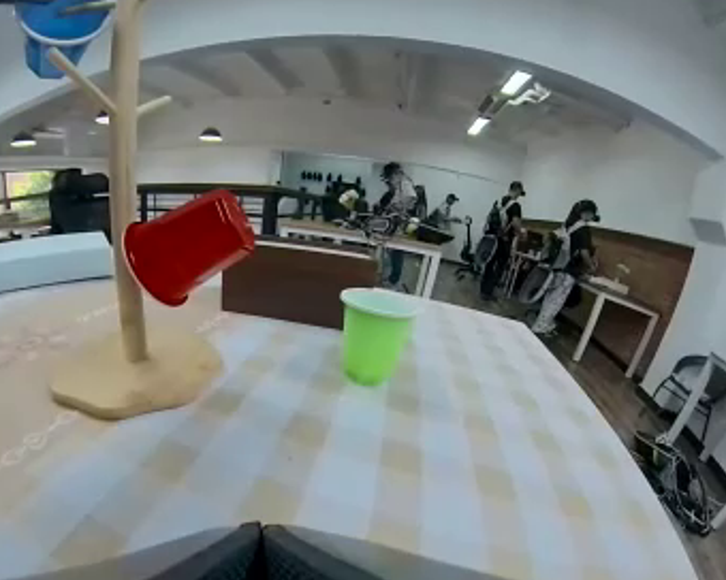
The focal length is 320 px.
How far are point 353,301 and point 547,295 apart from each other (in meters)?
4.28

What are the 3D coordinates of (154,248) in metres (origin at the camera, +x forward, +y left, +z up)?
(0.192, 0.138, 0.035)

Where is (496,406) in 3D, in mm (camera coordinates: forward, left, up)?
(329, -144, -113)

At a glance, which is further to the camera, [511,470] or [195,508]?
[511,470]

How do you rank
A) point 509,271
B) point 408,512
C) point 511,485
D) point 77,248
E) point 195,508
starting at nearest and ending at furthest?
point 195,508 → point 408,512 → point 511,485 → point 77,248 → point 509,271

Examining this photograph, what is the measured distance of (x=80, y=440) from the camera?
0.14m

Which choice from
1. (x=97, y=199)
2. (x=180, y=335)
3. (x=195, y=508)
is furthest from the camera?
(x=97, y=199)

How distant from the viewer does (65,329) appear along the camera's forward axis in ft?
0.91

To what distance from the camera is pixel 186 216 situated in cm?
19.9

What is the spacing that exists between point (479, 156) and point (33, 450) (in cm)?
649.6

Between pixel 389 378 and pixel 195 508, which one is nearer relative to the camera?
pixel 195 508

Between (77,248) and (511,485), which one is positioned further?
(77,248)

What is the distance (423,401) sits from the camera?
0.993 feet

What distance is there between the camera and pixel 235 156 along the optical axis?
520.2 centimetres

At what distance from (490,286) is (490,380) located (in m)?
5.12

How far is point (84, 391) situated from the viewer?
0.18 meters

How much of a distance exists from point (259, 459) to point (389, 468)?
0.09 m

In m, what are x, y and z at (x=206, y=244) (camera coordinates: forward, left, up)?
(0.203, 0.102, 0.035)

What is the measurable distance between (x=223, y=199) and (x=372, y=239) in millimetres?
2238

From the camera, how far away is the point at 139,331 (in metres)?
0.23

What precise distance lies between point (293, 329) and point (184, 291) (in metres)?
0.20

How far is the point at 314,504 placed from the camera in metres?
0.16

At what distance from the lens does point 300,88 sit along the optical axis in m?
5.22
